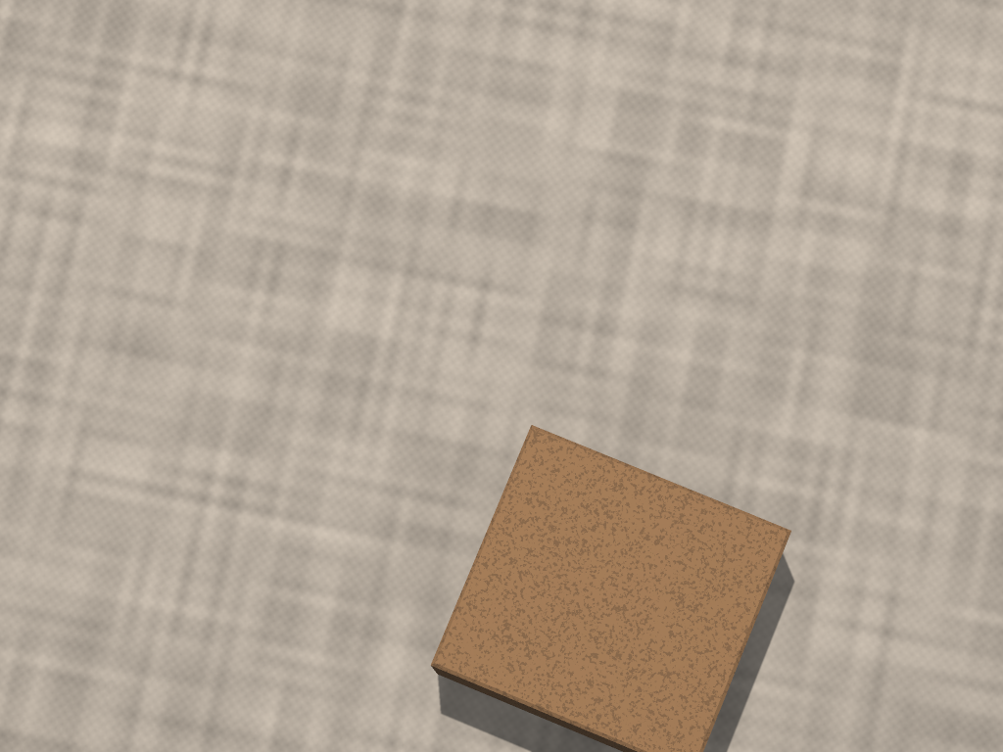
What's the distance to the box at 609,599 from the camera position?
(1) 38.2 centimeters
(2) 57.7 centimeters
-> (2) 57.7 centimeters
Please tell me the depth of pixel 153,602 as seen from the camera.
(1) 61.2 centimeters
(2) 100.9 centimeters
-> (1) 61.2 centimeters
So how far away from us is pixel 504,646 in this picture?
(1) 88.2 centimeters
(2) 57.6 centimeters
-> (2) 57.6 centimeters
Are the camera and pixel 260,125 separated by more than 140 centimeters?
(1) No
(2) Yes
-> (1) No
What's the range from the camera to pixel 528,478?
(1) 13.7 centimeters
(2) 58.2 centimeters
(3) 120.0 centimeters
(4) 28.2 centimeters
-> (2) 58.2 centimeters
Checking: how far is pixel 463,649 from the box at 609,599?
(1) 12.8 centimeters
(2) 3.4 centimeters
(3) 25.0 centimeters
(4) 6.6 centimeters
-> (2) 3.4 centimeters
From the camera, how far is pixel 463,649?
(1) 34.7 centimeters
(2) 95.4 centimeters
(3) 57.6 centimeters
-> (3) 57.6 centimeters
